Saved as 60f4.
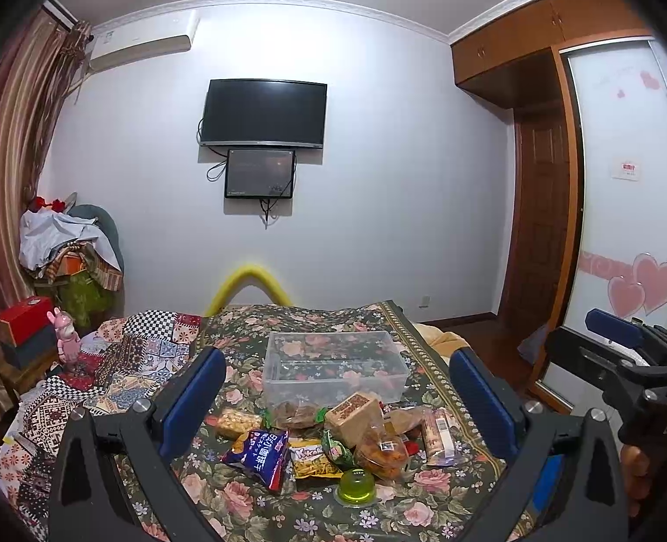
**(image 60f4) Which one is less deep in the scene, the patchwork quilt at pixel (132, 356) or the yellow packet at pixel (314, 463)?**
the yellow packet

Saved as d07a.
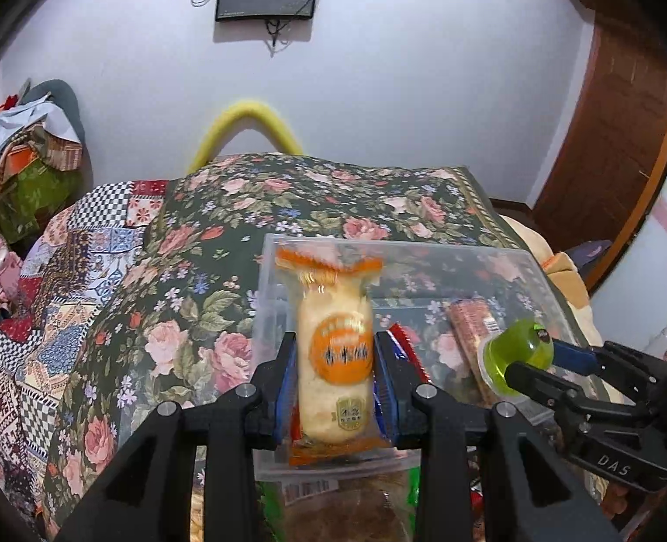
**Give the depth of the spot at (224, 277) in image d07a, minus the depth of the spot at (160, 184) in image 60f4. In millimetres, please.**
-1072 mm

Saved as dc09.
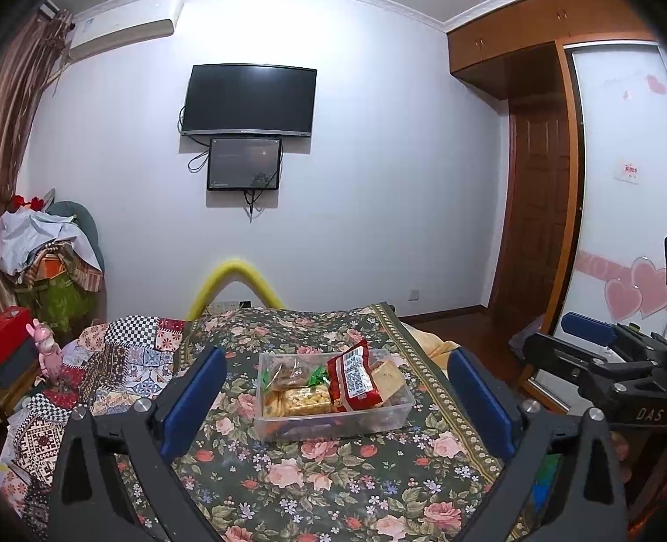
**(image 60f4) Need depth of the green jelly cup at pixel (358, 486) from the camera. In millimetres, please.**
242 mm

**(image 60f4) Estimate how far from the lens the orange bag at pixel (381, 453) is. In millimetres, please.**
274 mm

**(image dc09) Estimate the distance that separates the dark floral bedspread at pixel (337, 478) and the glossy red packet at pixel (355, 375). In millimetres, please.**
166 mm

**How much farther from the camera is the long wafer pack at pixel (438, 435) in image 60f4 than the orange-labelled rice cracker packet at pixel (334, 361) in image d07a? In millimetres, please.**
230 mm

